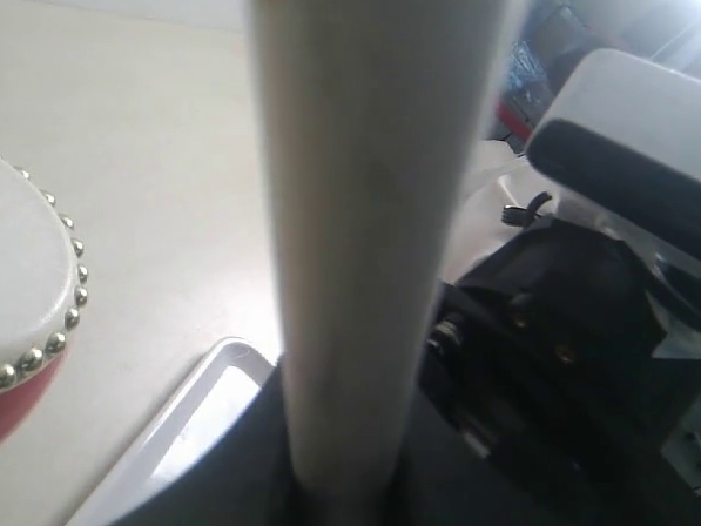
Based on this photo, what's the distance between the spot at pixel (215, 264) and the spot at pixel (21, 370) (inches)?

11.4 inches

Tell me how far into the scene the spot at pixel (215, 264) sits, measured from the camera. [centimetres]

48.7 centimetres

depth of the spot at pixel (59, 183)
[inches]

16.3 inches

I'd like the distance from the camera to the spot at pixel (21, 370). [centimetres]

19.9 centimetres

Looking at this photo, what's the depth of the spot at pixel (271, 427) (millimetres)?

86 millimetres

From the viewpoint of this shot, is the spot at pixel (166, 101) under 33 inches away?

Yes

